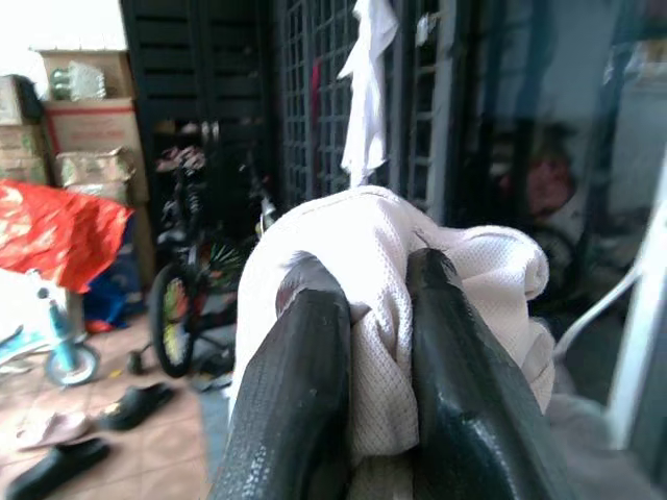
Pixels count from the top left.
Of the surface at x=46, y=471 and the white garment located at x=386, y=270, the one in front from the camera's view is the white garment located at x=386, y=270.
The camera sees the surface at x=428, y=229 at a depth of 0.11m.
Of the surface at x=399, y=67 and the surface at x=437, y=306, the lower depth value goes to the surface at x=437, y=306.
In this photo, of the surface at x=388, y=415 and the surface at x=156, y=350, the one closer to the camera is the surface at x=388, y=415.
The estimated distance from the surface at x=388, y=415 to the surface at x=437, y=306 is 0.02m.
